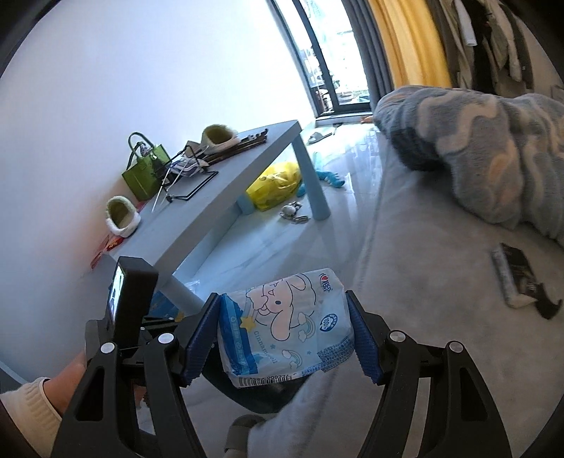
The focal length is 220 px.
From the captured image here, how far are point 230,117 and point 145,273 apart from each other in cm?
123.0

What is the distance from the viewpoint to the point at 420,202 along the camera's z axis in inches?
9.75

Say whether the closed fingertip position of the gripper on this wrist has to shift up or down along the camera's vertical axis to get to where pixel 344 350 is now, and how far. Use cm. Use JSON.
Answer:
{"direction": "down", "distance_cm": 1.8}

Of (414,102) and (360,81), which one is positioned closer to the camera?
(414,102)

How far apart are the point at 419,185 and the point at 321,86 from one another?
85.59 inches

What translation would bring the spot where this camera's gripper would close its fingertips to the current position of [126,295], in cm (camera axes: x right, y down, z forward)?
(-12.2, 0.9, 0.4)

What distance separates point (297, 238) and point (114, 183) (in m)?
0.809

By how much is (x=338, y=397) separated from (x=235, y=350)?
0.111m

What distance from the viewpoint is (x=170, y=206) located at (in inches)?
20.99

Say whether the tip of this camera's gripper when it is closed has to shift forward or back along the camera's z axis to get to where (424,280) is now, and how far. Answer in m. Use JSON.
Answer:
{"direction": "forward", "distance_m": 0.046}

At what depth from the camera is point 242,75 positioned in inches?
44.27

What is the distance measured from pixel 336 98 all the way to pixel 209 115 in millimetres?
1515

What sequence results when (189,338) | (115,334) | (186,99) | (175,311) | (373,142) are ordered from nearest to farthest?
(189,338) < (115,334) < (175,311) < (186,99) < (373,142)

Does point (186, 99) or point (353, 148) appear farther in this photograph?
point (353, 148)

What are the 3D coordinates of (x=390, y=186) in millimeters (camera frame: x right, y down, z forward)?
(180, -84, 318)

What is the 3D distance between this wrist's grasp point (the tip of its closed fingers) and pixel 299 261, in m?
0.728

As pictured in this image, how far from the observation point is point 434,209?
230 millimetres

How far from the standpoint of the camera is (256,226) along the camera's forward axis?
1117mm

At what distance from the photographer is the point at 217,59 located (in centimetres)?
92.7

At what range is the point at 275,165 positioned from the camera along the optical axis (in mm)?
1225

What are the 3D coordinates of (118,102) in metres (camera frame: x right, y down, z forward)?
(-0.659, -0.547, 0.559)

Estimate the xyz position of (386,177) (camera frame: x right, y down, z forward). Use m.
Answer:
(0.194, -0.111, 0.356)

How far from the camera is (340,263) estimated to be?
772 mm

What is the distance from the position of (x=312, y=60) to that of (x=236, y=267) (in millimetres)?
2085

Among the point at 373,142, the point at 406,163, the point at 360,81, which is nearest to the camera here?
the point at 406,163

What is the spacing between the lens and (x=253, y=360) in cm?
9.0

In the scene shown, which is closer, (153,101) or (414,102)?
(414,102)
